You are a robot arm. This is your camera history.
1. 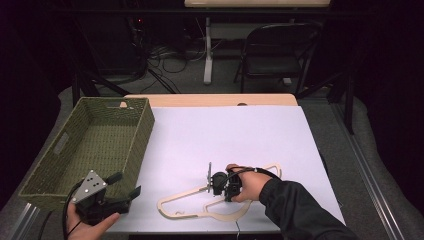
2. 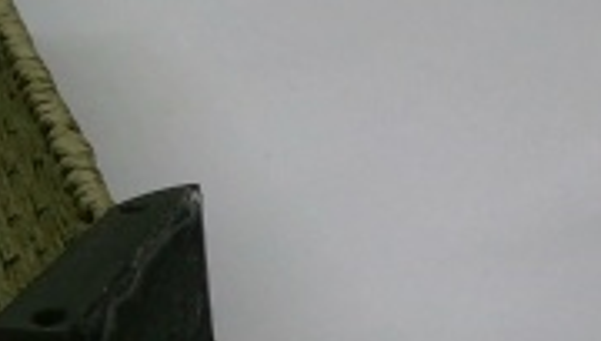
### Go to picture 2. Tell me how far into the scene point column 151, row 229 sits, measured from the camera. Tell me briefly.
The depth is 3.7 in.

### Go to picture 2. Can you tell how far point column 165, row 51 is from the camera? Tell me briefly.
That's 15.4 in.

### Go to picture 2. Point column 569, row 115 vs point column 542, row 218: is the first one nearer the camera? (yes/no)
No.

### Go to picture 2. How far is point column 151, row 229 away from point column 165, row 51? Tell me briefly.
Somewhere around 12.1 in.

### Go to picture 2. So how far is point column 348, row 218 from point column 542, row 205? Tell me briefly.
Around 3.2 in, point to point.

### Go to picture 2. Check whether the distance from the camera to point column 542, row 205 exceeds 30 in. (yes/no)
No.

